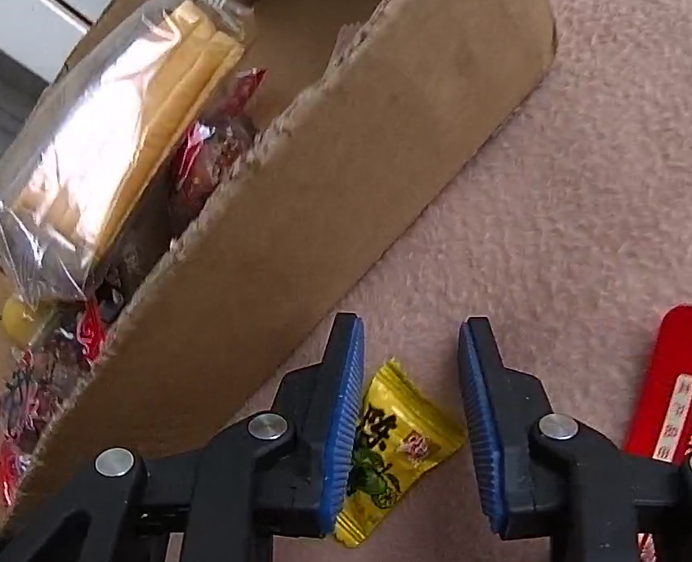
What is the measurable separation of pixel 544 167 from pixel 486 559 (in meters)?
0.101

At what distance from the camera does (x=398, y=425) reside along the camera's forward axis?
0.119 meters

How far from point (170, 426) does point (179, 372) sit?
1.04 inches

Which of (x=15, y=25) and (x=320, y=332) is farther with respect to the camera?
(x=15, y=25)

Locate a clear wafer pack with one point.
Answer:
(117, 144)

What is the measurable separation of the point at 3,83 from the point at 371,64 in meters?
0.406

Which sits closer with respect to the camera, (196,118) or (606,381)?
(606,381)

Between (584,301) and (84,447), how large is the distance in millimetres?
129

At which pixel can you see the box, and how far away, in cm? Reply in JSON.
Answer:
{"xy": [362, 144], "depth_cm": 10.1}

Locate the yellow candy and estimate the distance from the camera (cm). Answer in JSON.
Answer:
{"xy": [395, 439], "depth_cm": 11.9}

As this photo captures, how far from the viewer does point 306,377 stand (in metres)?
0.102

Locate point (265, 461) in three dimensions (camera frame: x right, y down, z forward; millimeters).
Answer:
(-13, 29, 77)

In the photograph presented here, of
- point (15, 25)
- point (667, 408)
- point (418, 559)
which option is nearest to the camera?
point (667, 408)

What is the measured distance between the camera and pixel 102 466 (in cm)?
7.3

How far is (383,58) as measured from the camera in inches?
3.42

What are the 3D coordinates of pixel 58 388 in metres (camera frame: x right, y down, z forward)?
(-0.088, 0.035, 0.133)

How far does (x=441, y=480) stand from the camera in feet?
0.381

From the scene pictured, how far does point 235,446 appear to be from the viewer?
78 millimetres

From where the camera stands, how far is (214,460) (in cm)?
7.5

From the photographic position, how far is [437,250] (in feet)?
0.438
